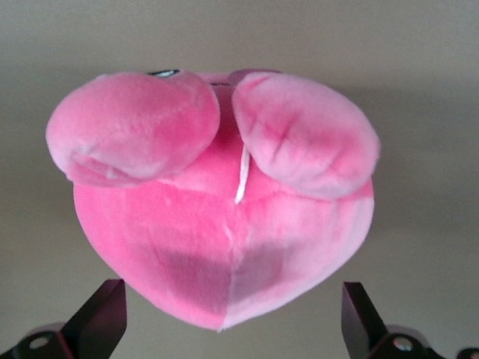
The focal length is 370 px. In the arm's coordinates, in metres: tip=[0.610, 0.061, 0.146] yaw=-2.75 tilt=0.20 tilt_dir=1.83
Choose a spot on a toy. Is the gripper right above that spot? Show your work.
Toy: pixel (225, 190)
Spot straight below the gripper: (239, 281)
Offset right in the image ≈ -0.004 m
Offset up in the image ≈ 0.046 m
Image right, in the arm's axes = (cos(yaw), sin(yaw)) = (cos(-2.75), sin(-2.75)) = (-0.924, -0.382)
Image up, in the arm's axes = (-sin(yaw), cos(yaw)) = (0.382, -0.924)
Move = offset right * image right + offset up * image up = -0.004 * (-0.924, -0.382) + 0.046 * (0.382, -0.924) = (0.021, -0.041) m
Target = tip + move = (0.610, 0.061) + (0.021, -0.041) = (0.631, 0.020) m
Distance to move = sqrt(0.021^2 + (-0.041)^2) = 0.046 m
Lined up (within 0.02 m)? 0.046 >= 0.02, so no
